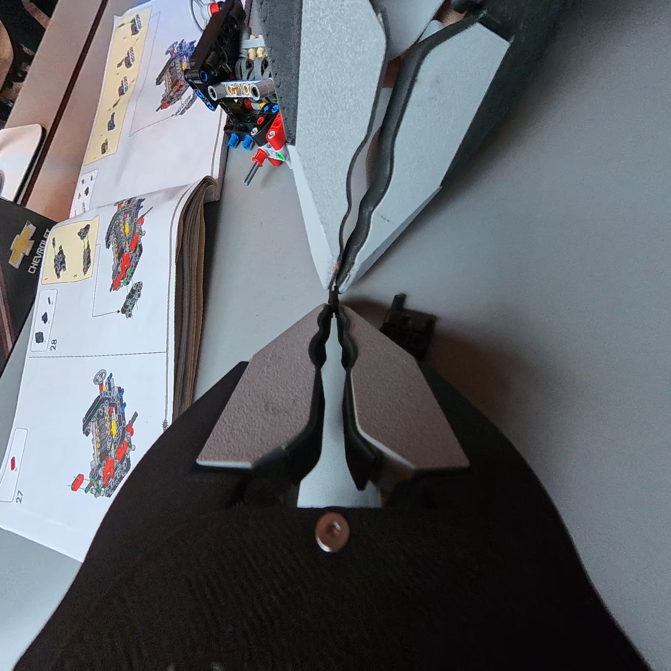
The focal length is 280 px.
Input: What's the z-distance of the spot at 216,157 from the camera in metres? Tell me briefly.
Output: About 0.214m.
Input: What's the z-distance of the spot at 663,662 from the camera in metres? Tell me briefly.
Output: About 0.088m.
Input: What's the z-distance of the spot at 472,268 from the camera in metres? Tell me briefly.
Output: About 0.134m.
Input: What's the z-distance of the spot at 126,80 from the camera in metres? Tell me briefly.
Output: About 0.296m.
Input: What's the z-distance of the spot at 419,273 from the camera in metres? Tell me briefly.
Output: About 0.143m.
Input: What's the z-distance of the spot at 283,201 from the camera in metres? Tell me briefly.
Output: About 0.186m.
